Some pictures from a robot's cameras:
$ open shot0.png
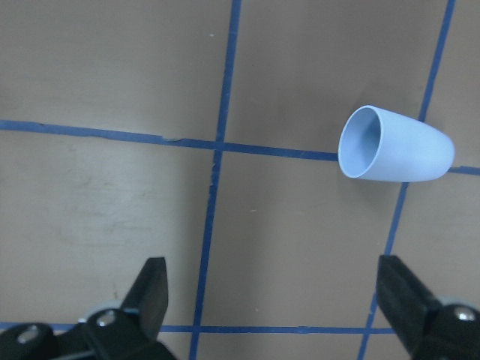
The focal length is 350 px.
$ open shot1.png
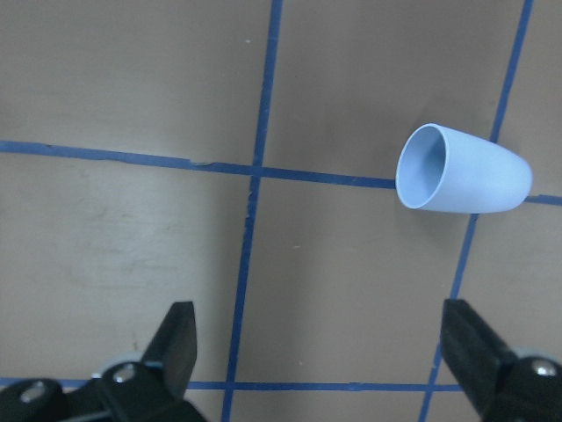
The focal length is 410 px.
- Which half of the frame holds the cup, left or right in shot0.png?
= right
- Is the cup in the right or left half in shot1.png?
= right
